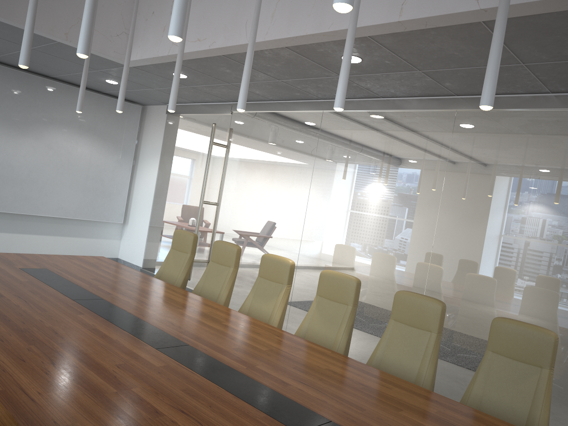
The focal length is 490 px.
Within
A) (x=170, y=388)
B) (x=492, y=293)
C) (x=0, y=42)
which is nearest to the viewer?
(x=170, y=388)

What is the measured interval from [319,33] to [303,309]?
3930 mm

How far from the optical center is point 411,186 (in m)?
6.01

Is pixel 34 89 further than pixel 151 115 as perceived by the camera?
No

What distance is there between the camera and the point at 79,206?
9573mm

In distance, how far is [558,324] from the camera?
4.80 m

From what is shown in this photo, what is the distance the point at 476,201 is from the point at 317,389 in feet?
11.2

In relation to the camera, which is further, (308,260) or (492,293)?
(308,260)

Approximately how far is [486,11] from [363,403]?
8.96 feet

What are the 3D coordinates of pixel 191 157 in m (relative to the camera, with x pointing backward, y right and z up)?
(-9.10, -1.72, 1.03)

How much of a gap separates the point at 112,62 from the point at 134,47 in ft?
1.98

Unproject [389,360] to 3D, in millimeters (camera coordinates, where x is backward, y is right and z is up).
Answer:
(-3931, 840, -1177)

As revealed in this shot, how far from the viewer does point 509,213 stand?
17.1 ft

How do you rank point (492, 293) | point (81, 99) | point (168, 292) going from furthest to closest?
point (81, 99)
point (492, 293)
point (168, 292)

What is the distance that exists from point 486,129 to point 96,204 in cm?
745

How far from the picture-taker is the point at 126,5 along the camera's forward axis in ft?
21.7

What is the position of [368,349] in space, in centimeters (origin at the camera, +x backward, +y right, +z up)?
(-620, 106, -172)

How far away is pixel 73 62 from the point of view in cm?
738

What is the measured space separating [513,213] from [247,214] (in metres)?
4.08

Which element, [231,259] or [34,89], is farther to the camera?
[34,89]

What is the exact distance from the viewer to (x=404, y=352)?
12.7ft

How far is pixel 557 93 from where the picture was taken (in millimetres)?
4968

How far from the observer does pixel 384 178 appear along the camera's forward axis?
6286 millimetres
